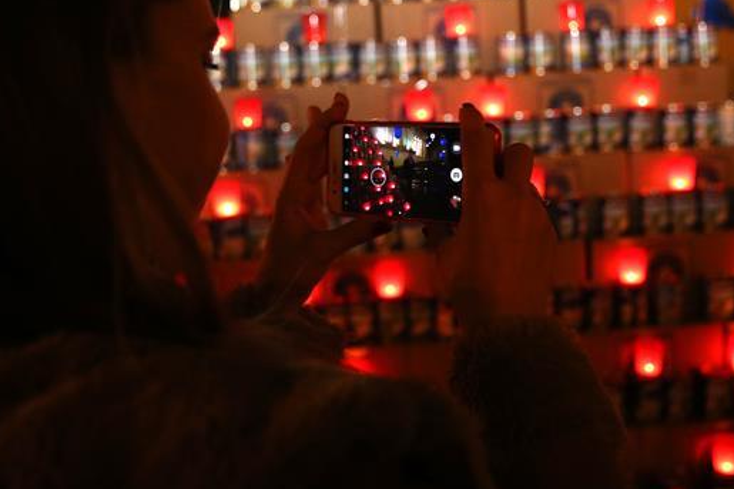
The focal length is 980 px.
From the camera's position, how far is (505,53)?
3605 millimetres

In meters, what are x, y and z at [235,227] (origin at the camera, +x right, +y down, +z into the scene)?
(-0.44, -0.06, 3.30)

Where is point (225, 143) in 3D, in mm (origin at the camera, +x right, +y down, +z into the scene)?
(-117, -84, 818)

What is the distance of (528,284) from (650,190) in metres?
2.73

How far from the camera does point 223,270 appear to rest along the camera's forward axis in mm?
3231

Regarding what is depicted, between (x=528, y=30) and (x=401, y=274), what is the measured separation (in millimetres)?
1130

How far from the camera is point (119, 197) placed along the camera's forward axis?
1.95 ft

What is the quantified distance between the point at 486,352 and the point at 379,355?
7.79 feet

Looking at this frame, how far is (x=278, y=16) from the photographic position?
375 cm

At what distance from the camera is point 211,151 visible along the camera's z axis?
0.80m

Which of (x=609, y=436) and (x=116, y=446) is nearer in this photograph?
(x=116, y=446)

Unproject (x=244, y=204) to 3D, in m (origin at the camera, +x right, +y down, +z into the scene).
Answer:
(-0.44, -0.14, 3.53)

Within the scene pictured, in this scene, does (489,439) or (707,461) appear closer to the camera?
(489,439)

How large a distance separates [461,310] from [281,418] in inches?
15.0

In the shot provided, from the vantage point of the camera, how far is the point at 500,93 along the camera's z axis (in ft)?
11.8

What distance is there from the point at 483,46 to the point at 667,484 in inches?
70.8

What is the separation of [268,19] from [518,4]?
969mm

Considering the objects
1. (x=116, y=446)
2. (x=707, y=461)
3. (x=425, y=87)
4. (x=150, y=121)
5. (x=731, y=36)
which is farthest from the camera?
(x=731, y=36)

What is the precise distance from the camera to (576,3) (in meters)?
3.71

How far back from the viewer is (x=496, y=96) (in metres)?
3.59

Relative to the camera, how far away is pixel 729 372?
305 cm

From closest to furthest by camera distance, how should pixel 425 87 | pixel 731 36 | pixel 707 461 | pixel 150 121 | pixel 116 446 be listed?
pixel 116 446 < pixel 150 121 < pixel 707 461 < pixel 425 87 < pixel 731 36

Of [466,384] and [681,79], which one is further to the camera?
[681,79]
